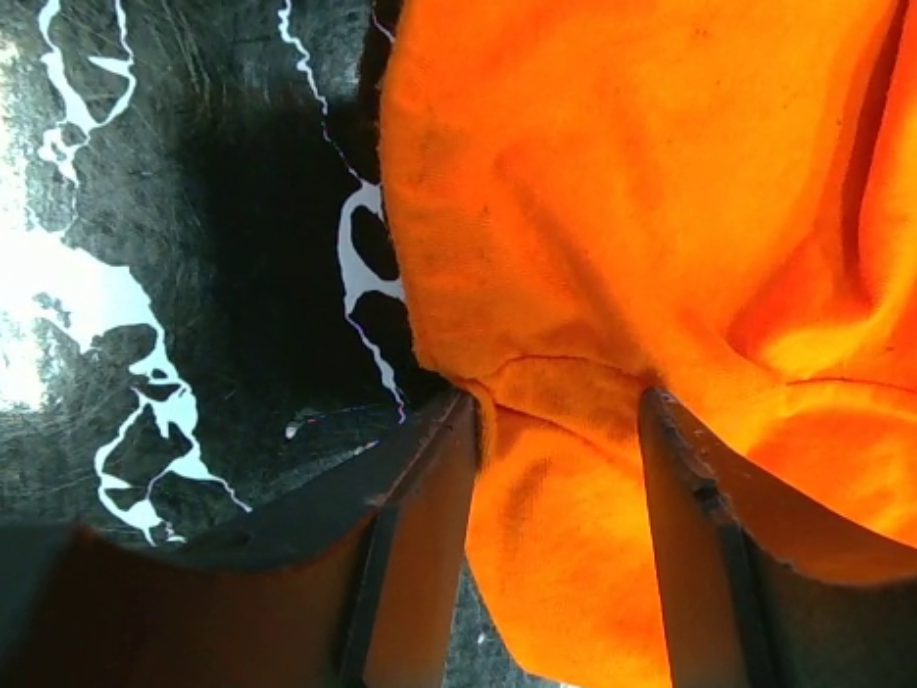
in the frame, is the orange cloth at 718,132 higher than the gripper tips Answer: Yes.
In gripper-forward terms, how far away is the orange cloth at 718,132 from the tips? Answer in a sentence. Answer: Along the gripper's pointing direction, the orange cloth at 718,132 lies ahead of the fingertips by 4.3 centimeters.
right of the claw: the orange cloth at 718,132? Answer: yes
